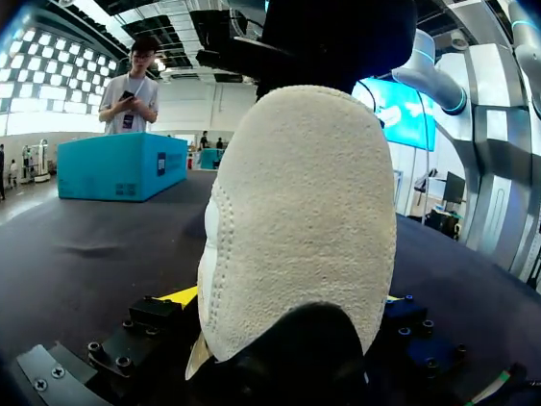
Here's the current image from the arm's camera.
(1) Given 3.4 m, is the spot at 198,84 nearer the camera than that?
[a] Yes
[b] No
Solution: [b]
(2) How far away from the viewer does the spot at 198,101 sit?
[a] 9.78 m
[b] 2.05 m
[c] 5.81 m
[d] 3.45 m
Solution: [c]
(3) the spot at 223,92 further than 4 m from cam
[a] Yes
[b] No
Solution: [a]
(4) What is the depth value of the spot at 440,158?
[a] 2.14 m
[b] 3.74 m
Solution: [a]
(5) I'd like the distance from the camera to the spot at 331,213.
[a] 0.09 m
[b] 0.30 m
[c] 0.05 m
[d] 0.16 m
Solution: [c]
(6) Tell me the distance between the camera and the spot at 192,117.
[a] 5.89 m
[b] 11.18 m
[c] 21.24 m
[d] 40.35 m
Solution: [a]
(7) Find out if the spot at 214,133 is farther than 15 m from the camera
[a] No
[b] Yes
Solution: [a]
